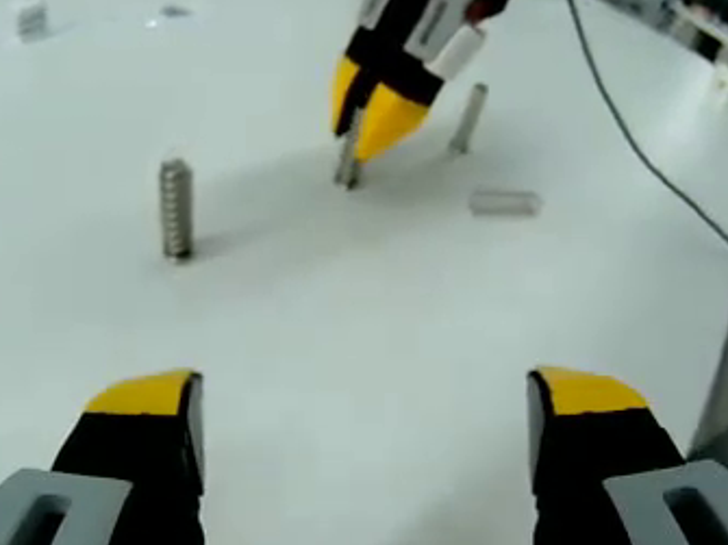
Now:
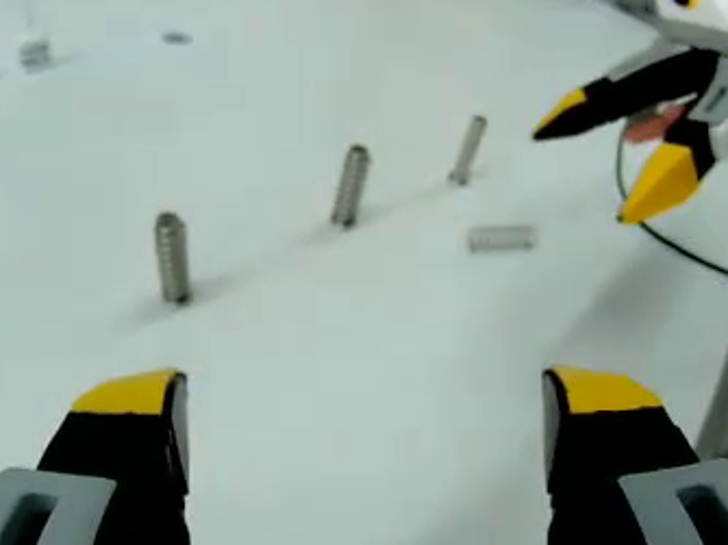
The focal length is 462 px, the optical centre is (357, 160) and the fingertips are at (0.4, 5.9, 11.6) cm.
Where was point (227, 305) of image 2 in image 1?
[231, 263]
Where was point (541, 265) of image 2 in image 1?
[543, 231]
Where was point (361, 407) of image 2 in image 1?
[371, 368]
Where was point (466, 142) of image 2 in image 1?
[467, 109]
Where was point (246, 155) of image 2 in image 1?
[247, 119]
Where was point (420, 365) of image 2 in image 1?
[428, 327]
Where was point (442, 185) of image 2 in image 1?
[444, 151]
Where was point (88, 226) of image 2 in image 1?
[85, 184]
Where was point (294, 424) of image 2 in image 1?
[303, 386]
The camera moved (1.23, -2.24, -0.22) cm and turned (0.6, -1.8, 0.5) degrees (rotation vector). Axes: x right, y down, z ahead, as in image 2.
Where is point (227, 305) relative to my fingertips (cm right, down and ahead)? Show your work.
Match in image 1: (231, 263)
Lens distortion: too large to triangulate
Depth ≈ 23.3 cm
Right of the camera ≈ -7.0 cm
Down from the camera ≈ 7.8 cm
Offset = (right, down, depth) − fingertips = (-7.0, 7.8, 23.3) − (0.4, 5.9, 11.6) = (-7.4, 1.9, 11.7) cm
If I closed now, would that point be between the fingertips? no
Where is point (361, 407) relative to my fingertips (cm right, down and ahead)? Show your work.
Match in image 1: (371, 368)
Lens distortion: too large to triangulate
Depth ≈ 19.9 cm
Right of the camera ≈ 0.2 cm
Down from the camera ≈ 11.8 cm
Offset = (right, down, depth) − fingertips = (0.2, 11.8, 19.9) − (0.4, 5.9, 11.6) = (-0.2, 5.9, 8.3) cm
If I closed now, would that point be between the fingertips? no
